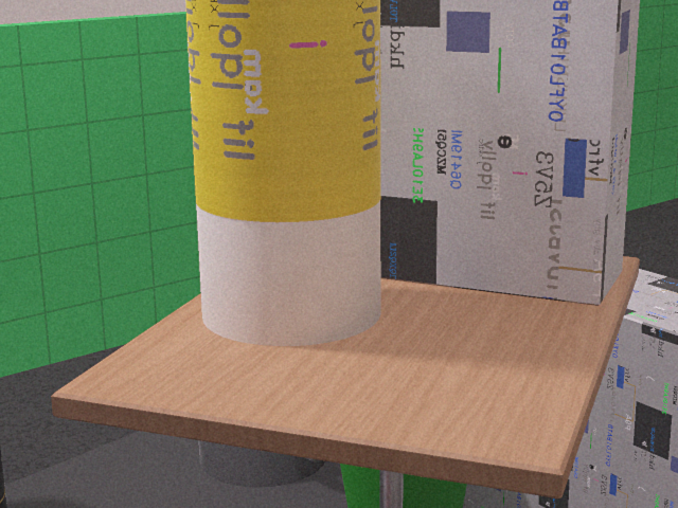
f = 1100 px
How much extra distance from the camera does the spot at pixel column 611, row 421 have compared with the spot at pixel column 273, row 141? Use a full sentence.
Taking the spot at pixel column 273, row 141 as the reference, the spot at pixel column 611, row 421 is farther away by 187 millimetres.
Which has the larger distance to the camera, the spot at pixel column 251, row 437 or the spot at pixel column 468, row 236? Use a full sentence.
Depth comparison of the spot at pixel column 251, row 437 and the spot at pixel column 468, row 236: the farther is the spot at pixel column 468, row 236.
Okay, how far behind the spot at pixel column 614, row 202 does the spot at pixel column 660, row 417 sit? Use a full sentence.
The camera's distance to the spot at pixel column 660, row 417 is greater than its distance to the spot at pixel column 614, row 202 by 109 millimetres.
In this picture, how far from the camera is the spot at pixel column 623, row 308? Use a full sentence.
The range from the camera to the spot at pixel column 623, row 308 is 381 millimetres.
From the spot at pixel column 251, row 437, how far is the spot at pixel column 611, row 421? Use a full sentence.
The spot at pixel column 251, row 437 and the spot at pixel column 611, row 421 sit about 267 millimetres from each other.
